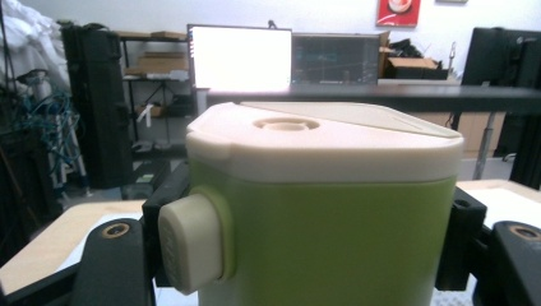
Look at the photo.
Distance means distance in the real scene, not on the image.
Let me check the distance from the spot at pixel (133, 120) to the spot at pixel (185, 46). About 3.1 ft
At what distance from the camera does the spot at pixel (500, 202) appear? About 1.8 ft
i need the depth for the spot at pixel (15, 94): About 6.2 ft
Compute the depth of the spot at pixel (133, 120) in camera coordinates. About 9.7 ft
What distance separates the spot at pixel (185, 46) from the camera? About 9.3 ft
